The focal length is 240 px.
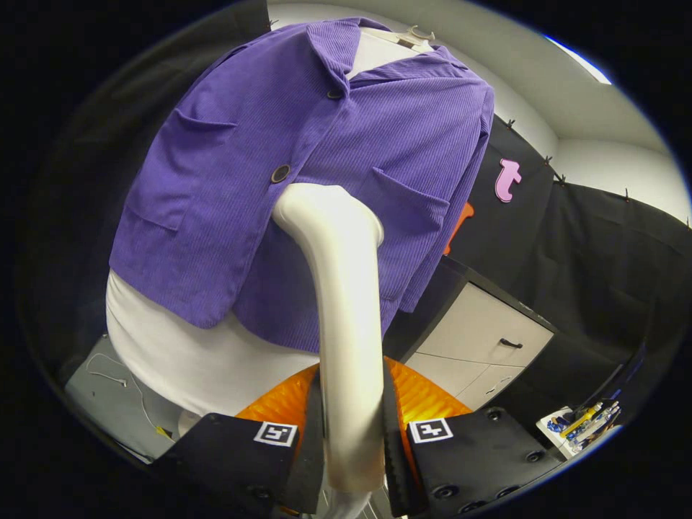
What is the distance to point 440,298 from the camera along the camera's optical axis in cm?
32.5

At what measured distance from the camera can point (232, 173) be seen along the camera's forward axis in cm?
19.5

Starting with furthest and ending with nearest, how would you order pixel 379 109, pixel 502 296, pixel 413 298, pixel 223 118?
pixel 502 296 → pixel 413 298 → pixel 379 109 → pixel 223 118

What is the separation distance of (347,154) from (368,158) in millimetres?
23

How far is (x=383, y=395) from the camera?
92 millimetres

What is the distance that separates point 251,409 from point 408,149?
11.23 inches

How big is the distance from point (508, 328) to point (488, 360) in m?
0.119

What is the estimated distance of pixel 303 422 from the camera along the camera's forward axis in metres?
0.071

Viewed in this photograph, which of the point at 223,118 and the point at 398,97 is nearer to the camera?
the point at 223,118

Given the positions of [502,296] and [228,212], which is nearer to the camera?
[228,212]

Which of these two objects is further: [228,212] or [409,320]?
[409,320]

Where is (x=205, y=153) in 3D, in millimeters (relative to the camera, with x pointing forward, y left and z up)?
(184, 143, 124)

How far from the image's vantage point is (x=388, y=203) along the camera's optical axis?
9.16 inches

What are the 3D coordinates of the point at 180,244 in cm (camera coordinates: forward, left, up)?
(18.9, 16.1, 1.8)

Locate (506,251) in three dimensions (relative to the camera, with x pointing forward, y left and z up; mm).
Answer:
(1027, -830, 54)

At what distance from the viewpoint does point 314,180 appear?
207mm

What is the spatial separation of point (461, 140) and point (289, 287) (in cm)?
29.4

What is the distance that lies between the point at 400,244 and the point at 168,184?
0.851ft

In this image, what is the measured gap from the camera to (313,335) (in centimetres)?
22.8

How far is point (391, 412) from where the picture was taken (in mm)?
77

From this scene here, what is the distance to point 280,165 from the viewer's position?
0.199m

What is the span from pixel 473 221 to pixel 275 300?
1.027 m

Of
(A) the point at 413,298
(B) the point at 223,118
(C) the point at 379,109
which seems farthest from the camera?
(A) the point at 413,298
